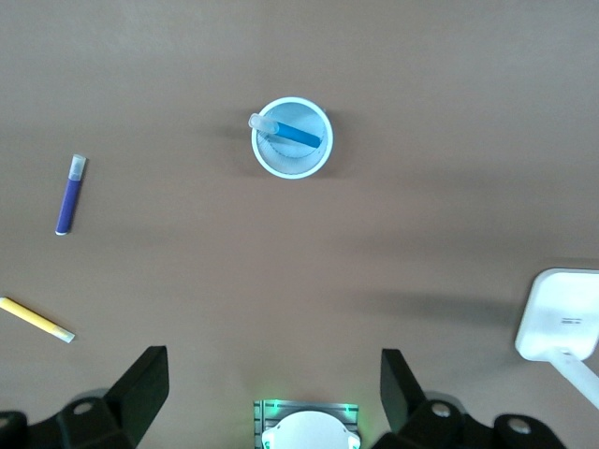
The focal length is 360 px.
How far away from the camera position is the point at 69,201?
1.745 feet

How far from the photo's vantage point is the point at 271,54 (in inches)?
18.13

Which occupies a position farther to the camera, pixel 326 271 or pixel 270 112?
pixel 326 271

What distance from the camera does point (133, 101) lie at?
0.487m

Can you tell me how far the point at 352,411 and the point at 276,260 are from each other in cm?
33.5

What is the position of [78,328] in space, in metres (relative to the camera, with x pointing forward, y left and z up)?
(0.621, 0.387, -0.178)

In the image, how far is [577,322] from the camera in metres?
0.568

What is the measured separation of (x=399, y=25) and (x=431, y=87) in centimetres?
8.6

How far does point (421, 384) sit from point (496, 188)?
365mm

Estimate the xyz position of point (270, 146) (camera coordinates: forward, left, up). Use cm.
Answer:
(46.8, 4.1, 10.3)

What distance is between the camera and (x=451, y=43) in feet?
1.468

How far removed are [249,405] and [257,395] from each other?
3.1 centimetres

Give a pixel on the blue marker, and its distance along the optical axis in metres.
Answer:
[291,134], 0.427 metres

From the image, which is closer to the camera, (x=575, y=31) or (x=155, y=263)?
(x=575, y=31)

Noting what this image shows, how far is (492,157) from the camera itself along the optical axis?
1.624ft

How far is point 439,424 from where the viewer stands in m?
0.098

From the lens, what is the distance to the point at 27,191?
1.762 ft

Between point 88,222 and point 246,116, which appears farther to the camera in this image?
point 88,222
